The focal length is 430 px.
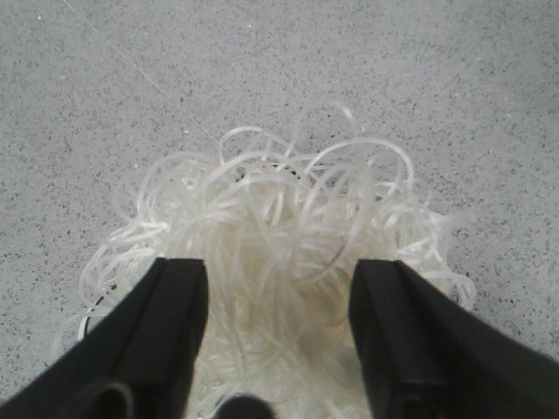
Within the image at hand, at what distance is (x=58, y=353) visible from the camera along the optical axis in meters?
0.235

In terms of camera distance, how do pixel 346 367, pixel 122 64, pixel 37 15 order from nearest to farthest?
1. pixel 346 367
2. pixel 122 64
3. pixel 37 15

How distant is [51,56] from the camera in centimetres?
34.8

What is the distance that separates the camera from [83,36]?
0.358 m

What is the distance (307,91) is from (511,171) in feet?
0.479

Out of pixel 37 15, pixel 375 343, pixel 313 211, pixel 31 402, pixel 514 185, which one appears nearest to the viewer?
pixel 31 402

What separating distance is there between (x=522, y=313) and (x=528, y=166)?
9.6 cm

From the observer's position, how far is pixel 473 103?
30.0 centimetres

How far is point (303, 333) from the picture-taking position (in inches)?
5.59

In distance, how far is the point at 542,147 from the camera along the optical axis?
280mm

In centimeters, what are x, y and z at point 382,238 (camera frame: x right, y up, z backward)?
(3.8, -1.8, -16.0)

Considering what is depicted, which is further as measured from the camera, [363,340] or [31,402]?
[363,340]

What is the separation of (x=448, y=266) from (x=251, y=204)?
14.1 centimetres

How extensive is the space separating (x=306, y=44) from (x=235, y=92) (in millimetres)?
72

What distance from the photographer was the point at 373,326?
95mm

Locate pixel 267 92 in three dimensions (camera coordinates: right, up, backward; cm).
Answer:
(-0.9, 7.2, -31.7)

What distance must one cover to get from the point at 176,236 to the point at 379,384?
100 millimetres

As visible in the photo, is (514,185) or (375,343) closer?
(375,343)

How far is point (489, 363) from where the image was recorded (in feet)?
0.225

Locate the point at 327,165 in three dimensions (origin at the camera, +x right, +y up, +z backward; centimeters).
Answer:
(3.2, 1.6, -28.2)

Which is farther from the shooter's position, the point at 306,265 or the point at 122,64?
the point at 122,64

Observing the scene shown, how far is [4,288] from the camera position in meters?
0.255

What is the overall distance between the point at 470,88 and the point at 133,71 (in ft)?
0.827
